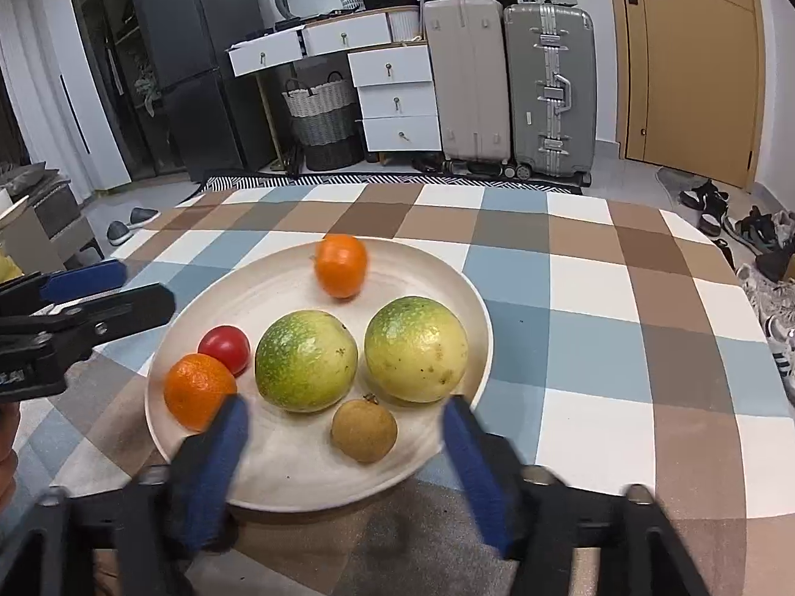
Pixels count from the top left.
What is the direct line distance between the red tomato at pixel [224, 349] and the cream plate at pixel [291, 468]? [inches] 3.3 in
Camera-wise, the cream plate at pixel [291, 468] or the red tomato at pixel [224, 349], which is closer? The cream plate
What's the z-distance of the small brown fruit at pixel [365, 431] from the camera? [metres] 0.165 m
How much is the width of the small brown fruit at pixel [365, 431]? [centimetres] 3.2 cm
